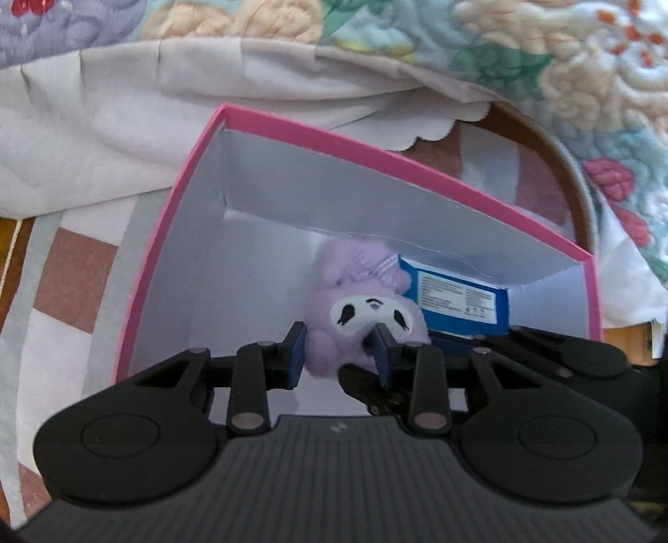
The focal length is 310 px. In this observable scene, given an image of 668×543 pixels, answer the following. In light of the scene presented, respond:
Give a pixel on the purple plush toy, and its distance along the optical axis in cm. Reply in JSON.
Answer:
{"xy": [359, 318], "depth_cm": 15.4}

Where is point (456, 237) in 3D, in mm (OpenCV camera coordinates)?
(83, -14, 203)

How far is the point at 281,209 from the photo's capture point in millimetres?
209

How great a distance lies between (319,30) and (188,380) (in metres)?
0.18

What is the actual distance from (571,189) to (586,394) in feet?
0.53

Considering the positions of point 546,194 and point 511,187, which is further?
point 511,187

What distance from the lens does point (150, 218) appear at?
0.20m

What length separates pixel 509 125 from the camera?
20.2cm

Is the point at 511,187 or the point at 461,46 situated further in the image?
the point at 511,187

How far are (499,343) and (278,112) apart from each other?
207 mm

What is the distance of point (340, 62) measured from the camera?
0.17 metres

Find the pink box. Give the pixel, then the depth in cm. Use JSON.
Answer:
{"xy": [167, 234], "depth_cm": 10.8}

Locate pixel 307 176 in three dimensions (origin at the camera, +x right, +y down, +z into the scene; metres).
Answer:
(-0.016, -0.045, 0.169)

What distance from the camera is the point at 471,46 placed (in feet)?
0.43

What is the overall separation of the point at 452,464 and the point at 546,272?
0.24 metres

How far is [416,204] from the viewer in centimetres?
17.8

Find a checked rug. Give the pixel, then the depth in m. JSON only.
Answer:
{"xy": [74, 271], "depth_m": 0.170}

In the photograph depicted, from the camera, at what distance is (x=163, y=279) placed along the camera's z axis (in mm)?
115

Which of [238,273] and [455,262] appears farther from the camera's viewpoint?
[455,262]

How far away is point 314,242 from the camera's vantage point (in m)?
0.23
